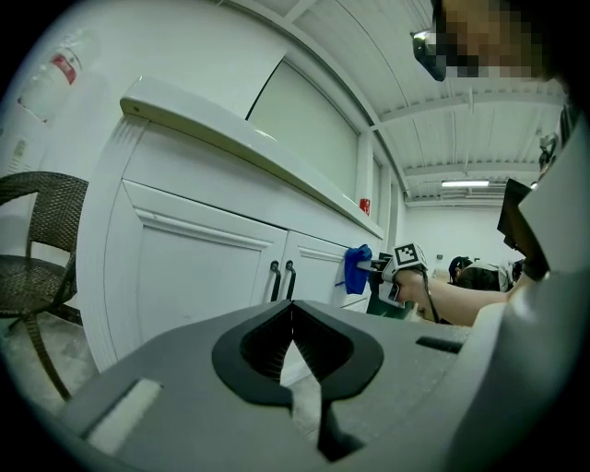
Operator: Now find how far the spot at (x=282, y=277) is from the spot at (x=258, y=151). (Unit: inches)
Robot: 9.6
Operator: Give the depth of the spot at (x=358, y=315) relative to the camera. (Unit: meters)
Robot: 0.077
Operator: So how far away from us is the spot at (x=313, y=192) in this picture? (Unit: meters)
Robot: 0.310
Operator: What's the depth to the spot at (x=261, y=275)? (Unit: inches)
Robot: 10.2
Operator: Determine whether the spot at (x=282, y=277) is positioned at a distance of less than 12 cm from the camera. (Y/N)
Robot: N.
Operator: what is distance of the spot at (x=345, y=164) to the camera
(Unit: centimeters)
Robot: 164.3
